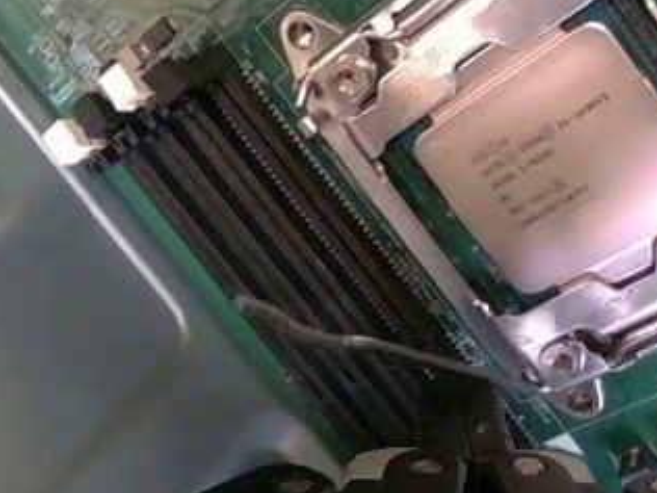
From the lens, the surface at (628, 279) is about 14.8 centimeters away.
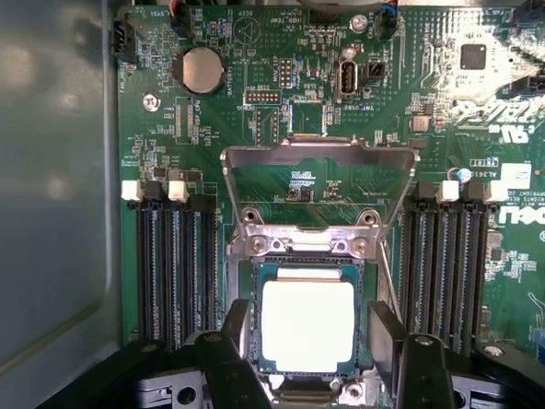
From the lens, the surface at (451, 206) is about 15.1 centimeters away.
